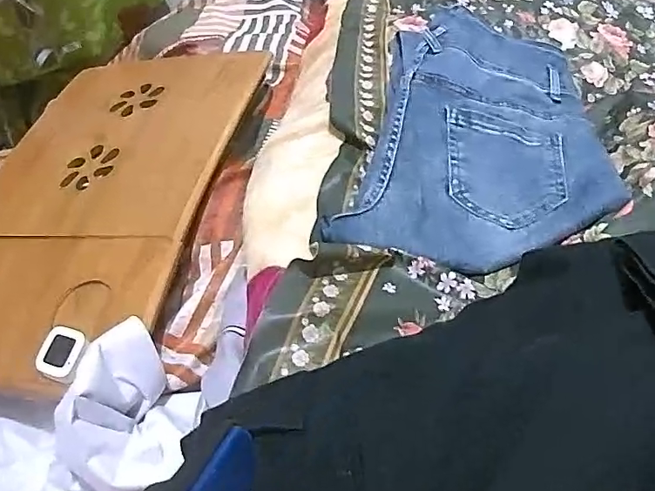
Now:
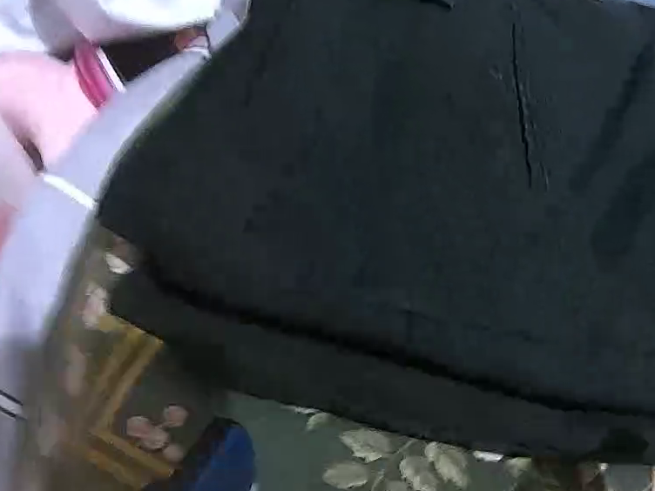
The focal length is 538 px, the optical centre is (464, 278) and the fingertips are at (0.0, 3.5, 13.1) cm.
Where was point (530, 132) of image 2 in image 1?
out of view
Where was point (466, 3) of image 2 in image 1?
[312, 417]
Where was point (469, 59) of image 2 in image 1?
[317, 474]
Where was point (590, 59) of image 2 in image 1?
[419, 407]
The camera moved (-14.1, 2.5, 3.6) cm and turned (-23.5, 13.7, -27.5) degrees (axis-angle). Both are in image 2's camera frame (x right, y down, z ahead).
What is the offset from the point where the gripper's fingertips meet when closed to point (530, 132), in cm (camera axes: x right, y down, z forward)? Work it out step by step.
Match in image 1: out of view, so can't triangulate
Depth by eye ≈ 17.6 cm
Right of the camera = (x - centre x) × depth / focal length = (530 - 464) × 17.6 / 538 = 2.2 cm
Down from the camera = (y - centre y) × depth / focal length = (132 - 278) × 17.6 / 538 = -4.8 cm
Offset = (right, down, depth) - fingertips = (2.2, -4.8, 17.6) - (0.0, 3.5, 13.1) = (2.2, -8.3, 4.5) cm
Would closing now pinch that exact spot? no
